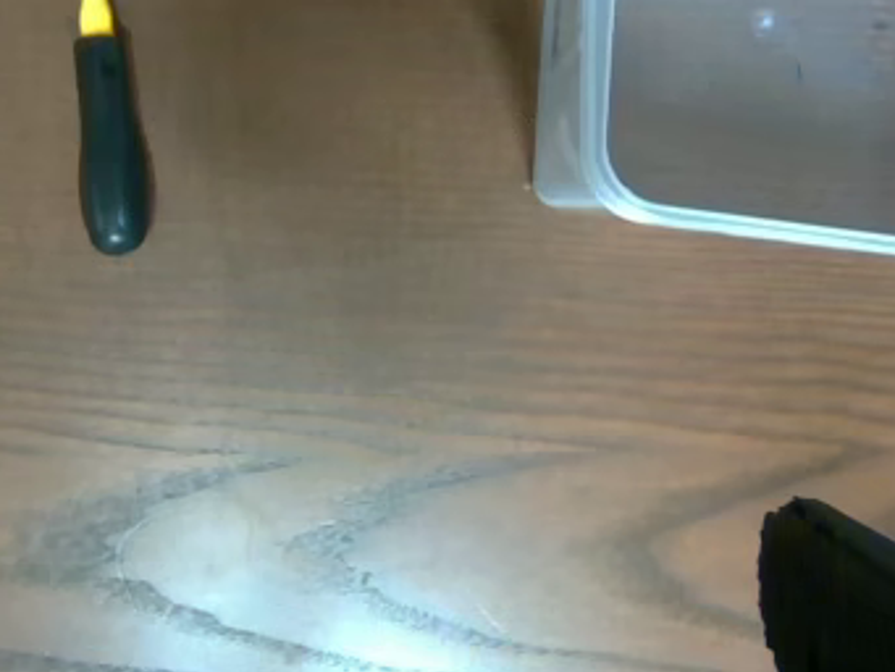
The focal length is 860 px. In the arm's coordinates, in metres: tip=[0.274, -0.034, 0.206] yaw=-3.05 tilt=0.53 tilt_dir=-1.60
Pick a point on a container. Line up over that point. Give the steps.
Container: at (864, 38)
Going straight down, the gripper lands at: (303, 372)
Offset right in the picture ≈ 0.218 m
Offset up in the picture ≈ 0.130 m
Picture right, in the arm's axes = (cos(yaw), sin(yaw)) = (cos(-3.05), sin(-3.05)) = (-0.996, -0.091)
Picture up, in the arm's axes = (-sin(yaw), cos(yaw)) = (0.091, -0.996)
Move = offset right × picture right + offset up × picture up = 0.218 × (-0.996, -0.091) + 0.130 × (0.091, -0.996) = (-0.205, -0.149) m
Goal = tip + move = (0.274, -0.034) + (-0.205, -0.149) = (0.069, -0.183) m
Distance to move = √((-0.205)² + (-0.149)²) = 0.253 m
Lined up to begin with (within 0.02 m)? 0.253 ≥ 0.02, so no
